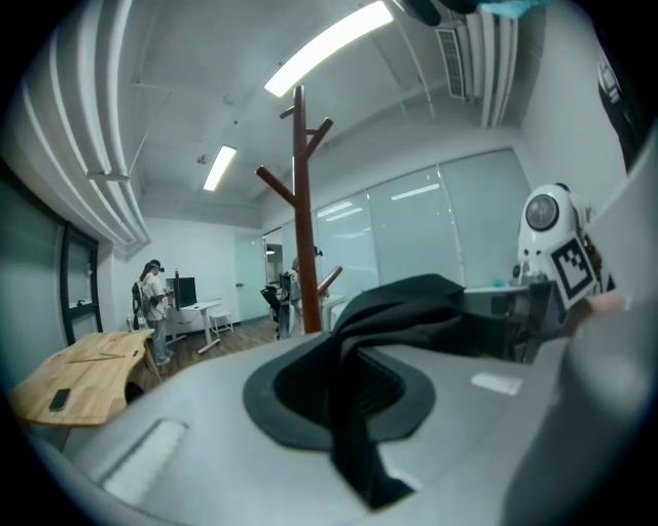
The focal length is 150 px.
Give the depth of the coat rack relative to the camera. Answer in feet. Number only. 0.9
